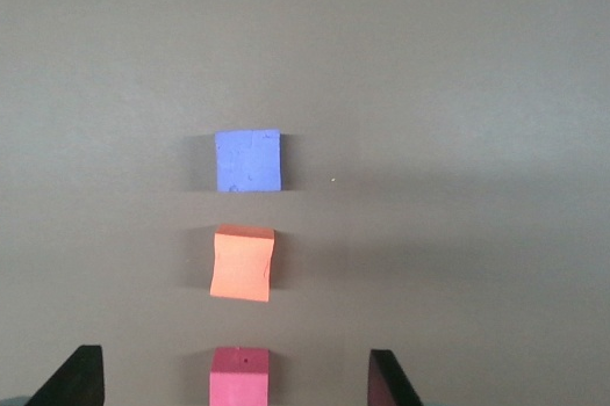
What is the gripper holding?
The gripper isn't holding anything.
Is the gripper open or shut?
The gripper is open, with its two fingers spread apart.
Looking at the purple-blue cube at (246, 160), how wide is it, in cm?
~6.1 cm
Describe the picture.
A blue, an orange and a pink block sit in a column on a plain grey surface, with two dark gripper fingers at the bottom edge.
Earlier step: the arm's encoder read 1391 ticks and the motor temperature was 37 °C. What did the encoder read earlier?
The encoder read 1391 ticks.
